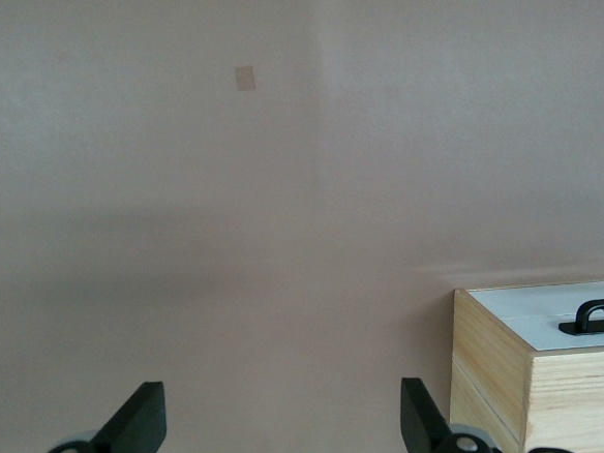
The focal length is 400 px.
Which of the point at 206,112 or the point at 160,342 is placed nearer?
the point at 206,112

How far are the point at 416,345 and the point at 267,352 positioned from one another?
23.3 centimetres

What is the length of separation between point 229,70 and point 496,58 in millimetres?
358

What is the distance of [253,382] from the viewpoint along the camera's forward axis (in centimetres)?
62.5

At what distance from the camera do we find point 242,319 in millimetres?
601

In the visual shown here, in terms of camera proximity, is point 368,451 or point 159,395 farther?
point 368,451

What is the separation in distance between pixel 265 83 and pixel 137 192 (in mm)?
230

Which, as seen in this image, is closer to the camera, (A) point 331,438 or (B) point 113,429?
(B) point 113,429

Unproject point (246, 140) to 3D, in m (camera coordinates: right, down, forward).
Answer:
(-0.075, -0.117, 0.547)

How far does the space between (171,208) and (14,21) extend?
0.959 ft

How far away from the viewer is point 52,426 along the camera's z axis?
2.059ft

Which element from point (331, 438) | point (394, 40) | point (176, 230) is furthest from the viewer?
point (331, 438)

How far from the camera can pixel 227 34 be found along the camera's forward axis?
519 millimetres

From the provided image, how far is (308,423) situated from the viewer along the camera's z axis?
0.644 meters

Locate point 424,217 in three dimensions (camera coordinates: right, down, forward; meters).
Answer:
(0.178, -0.013, 0.578)

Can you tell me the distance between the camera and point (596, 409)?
1.369 ft

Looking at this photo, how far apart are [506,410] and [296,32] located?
532 millimetres

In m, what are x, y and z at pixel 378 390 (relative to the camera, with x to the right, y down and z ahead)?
(0.123, 0.264, 0.636)

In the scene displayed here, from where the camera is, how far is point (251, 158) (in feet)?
1.813

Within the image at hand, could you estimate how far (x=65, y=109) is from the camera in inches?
20.90

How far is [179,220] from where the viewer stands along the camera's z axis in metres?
0.567

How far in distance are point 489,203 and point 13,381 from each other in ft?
2.502

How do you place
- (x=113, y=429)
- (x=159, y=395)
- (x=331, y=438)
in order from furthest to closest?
1. (x=331, y=438)
2. (x=159, y=395)
3. (x=113, y=429)
